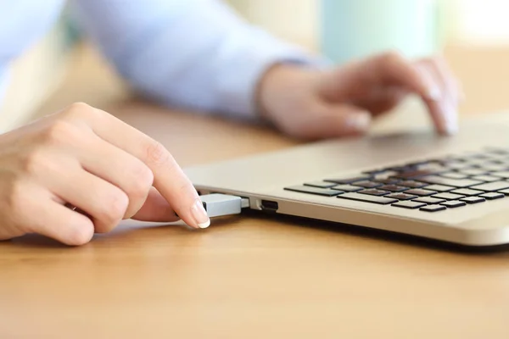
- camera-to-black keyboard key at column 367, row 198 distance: 0.60 metres
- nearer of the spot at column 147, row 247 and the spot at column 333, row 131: the spot at column 147, row 247
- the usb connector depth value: 0.62 metres
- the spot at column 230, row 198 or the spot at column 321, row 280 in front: the spot at column 321, row 280
